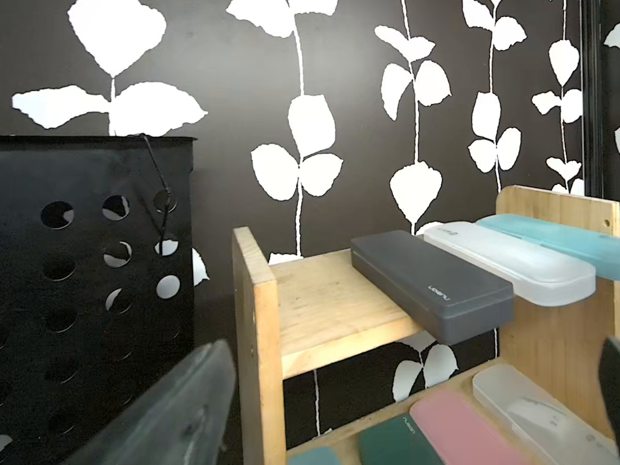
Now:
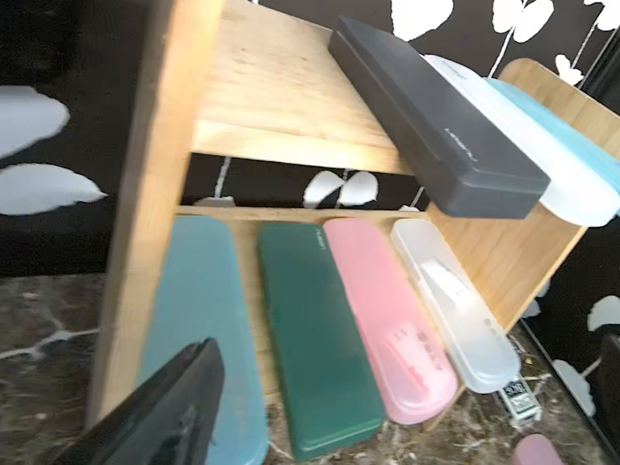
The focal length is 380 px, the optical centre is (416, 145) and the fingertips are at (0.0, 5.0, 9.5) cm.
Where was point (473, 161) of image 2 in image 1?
[446, 300]
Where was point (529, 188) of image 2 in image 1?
[498, 298]
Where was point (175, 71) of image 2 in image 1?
[262, 335]
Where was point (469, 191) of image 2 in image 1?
[451, 322]
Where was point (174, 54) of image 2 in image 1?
[258, 326]
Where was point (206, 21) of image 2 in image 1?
[271, 301]
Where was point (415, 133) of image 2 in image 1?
[411, 299]
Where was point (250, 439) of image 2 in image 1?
out of view
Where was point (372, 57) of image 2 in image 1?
[374, 259]
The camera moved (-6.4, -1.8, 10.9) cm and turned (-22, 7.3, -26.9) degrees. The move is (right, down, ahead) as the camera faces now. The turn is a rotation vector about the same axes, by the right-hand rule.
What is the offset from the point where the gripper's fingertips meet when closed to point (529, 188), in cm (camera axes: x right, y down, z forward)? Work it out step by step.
Same point in image 1: (498, 298)
Lens distortion: small
Without the rotation = (498, 298) rotated by (22, -7.3, 26.9) degrees = (406, 156)
Disparity in x = 406 - 529 = -123 px
Pixels from centre = 406 - 416 = -10 px
Depth = (focal length * move right - pixels from centre * move ahead) / disparity = (380 * (-6.4) - (-10) * 10.9) / (-123) = (-2432 - (-109)) / (-123) = -2323 / (-123) = 18.9 cm
Right of the camera = (x - centre x) * depth / focal length = (529 - 416) * 18.9 / 380 = 5.6 cm
Down from the camera = (y - centre y) * depth / focal length = (188 - 145) * 18.9 / 380 = 2.1 cm
From the fingertips = (right, down, depth) - fingertips = (5.6, 2.1, 18.9) - (0.0, 5.0, 9.5) = (5.6, -2.9, 9.4) cm
Between the fingers? no
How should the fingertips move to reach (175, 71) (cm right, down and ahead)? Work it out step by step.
Same point in image 1: (262, 335)
Lens distortion: small, but non-square pixels can throw off triangulation
Depth by eye ≈ 13.7 cm
Right of the camera ≈ -8.7 cm
Down from the camera ≈ -2.5 cm
From the fingertips = (right, down, depth) - fingertips = (-8.7, -2.5, 13.7) - (0.0, 5.0, 9.5) = (-8.7, -7.5, 4.2) cm
Between the fingers? no
